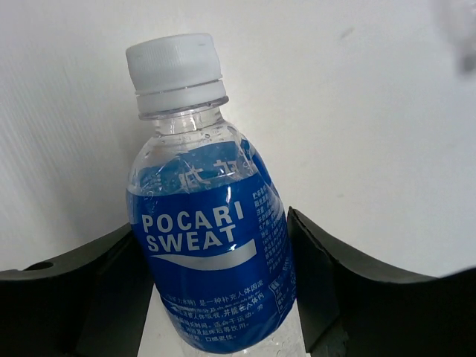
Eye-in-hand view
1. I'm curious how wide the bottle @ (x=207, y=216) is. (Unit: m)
Approximately 0.05m.
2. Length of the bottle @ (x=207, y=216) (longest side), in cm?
Around 11cm, longest side.
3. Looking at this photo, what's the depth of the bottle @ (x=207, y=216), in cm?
About 9cm from the camera.
